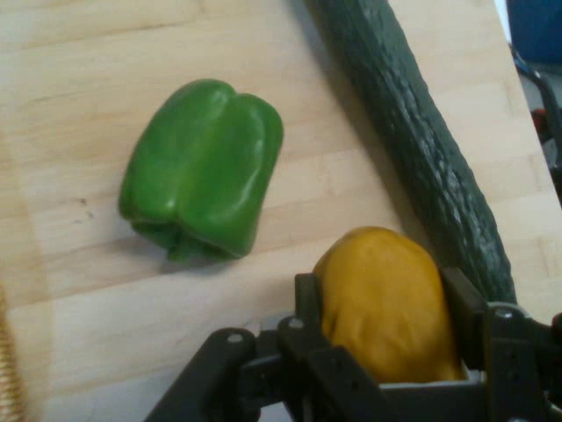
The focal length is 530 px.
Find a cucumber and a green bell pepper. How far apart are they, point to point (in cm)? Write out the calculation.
Cucumber: pixel (413, 132), depth ≈ 27.7 cm
Green bell pepper: pixel (204, 168), depth ≈ 23.8 cm
Gap across the image ≈ 10.5 cm
Depth gap = 27.7 − 23.8 = 3.9 cm
Total distance = √(gap across the image² + depth gap²) = √(10.5² + 3.9²) = 11.2 cm
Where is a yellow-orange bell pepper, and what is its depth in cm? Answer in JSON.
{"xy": [386, 300], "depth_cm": 16.6}
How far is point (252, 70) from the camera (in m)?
0.31
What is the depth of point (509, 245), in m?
0.30
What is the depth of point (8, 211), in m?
0.29
